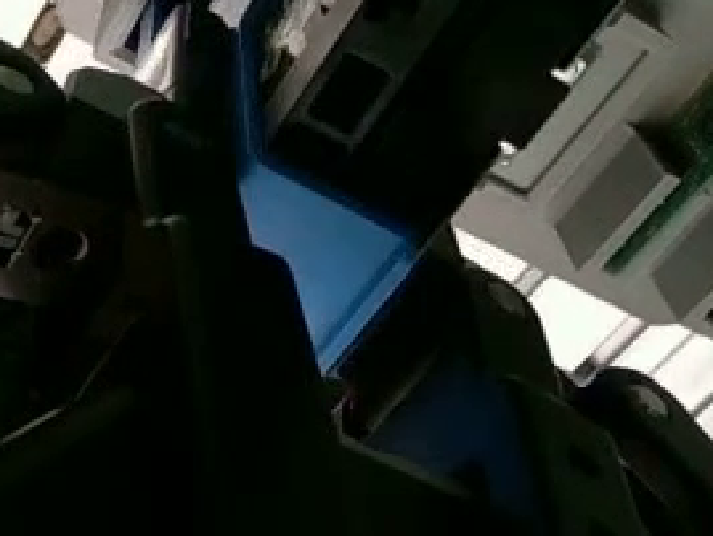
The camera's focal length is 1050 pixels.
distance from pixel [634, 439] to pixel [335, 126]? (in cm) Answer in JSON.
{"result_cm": 4.9}

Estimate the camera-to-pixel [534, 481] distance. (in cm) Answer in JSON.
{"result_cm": 9.6}

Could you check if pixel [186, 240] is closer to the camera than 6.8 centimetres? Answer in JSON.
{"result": false}

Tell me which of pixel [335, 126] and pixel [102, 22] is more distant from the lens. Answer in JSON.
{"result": "pixel [102, 22]"}

